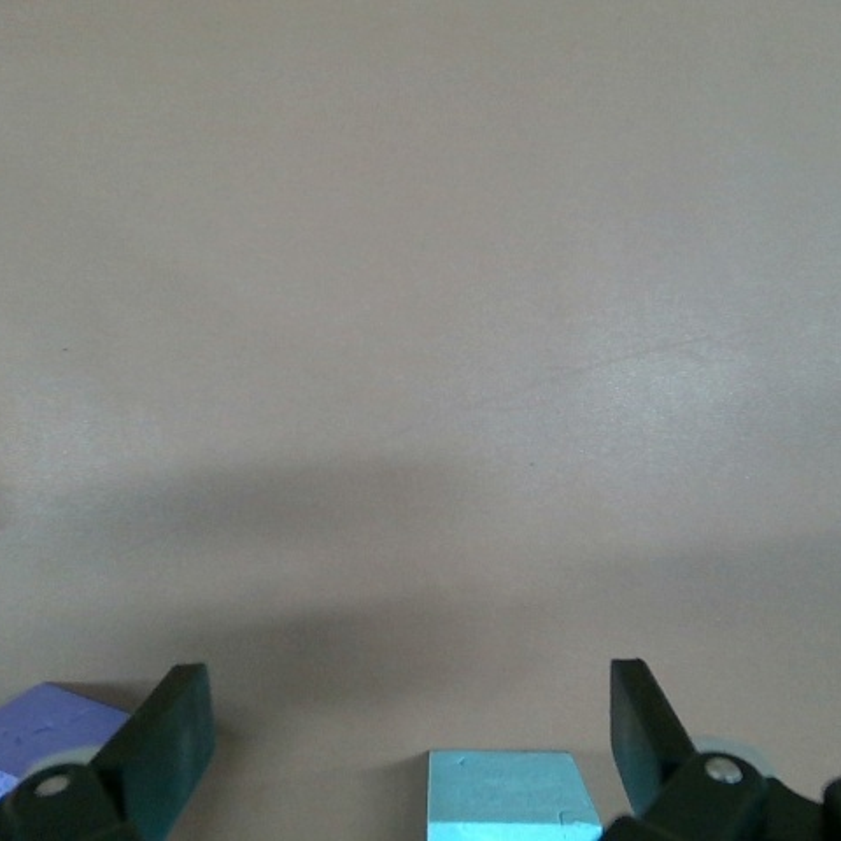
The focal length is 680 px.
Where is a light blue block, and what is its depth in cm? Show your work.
Pixel: (486, 796)
Edges: (428, 795), (587, 795)
Apparent span = 587 - 428 = 159 px
Physical span: about 6.2 cm
Depth = focal length * physical span / apparent span = 680 * 6.2 / 159 = 26.5 cm
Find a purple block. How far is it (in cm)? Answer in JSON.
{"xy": [51, 722], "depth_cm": 26.9}
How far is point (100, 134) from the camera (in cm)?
30.1
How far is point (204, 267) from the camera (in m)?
0.300
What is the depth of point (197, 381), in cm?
29.9
